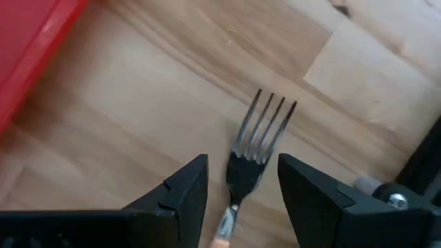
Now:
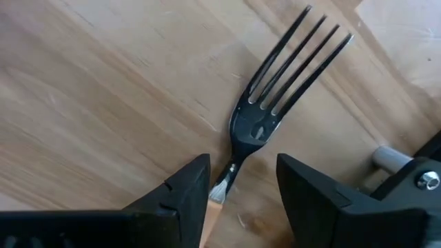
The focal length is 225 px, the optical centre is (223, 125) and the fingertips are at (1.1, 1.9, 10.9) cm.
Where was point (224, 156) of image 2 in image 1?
[225, 200]
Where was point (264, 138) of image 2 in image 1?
[255, 182]
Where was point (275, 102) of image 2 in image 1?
[258, 152]
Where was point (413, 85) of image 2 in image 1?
[372, 123]
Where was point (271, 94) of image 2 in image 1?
[253, 147]
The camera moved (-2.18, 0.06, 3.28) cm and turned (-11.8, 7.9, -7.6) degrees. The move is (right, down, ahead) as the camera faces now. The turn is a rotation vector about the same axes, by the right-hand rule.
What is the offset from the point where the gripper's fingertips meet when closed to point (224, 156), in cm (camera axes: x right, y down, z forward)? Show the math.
Same point in image 1: (225, 200)
Lens distortion: small
Without the rotation = (225, 200) rotated by (11.8, -7.9, 7.6) degrees = (188, 149)
Parallax in x = 188 - 224 = -36 px
Pixels from centre = 188 - 223 = -35 px
Depth = (focal length · move right - pixels from centre · move ahead) / parallax = (225 · (-2.18) - (-35) · 3.28) / (-36) = (-490.5 - (-114.8)) / (-36) = -375.7 / (-36) = 10.4 cm
Right of the camera = (x - centre x) · depth / focal length = (224 - 223) · 10.4 / 225 = 0.0 cm
Down from the camera = (y - centre y) · depth / focal length = (156 - 125) · 10.4 / 225 = 1.4 cm
From the fingertips = (right, down, depth) - fingertips = (0.0, 1.4, 10.4) - (1.1, 1.9, 10.9) = (-1.1, -0.5, -0.5) cm
Between the fingers? yes
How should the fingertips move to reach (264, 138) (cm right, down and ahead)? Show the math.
Same point in image 1: (255, 182)
Lens distortion: small
Without the rotation = (255, 182) rotated by (11.8, -7.9, 7.6) degrees = (219, 136)
Parallax in x = 219 - 264 = -45 px
Pixels from centre = 219 - 223 = -4 px
Depth = (focal length · move right - pixels from centre · move ahead) / parallax = (225 · (-2.18) - (-4) · 3.28) / (-45) = (-490.5 - (-13.12)) / (-45) = -477.38 / (-45) = 10.6 cm
Right of the camera = (x - centre x) · depth / focal length = (264 - 223) · 10.6 / 225 = 1.9 cm
Down from the camera = (y - centre y) · depth / focal length = (138 - 125) · 10.6 / 225 = 0.6 cm
From the fingertips = (right, down, depth) - fingertips = (1.9, 0.6, 10.6) - (1.1, 1.9, 10.9) = (0.8, -1.3, -0.3) cm
Between the fingers? maybe
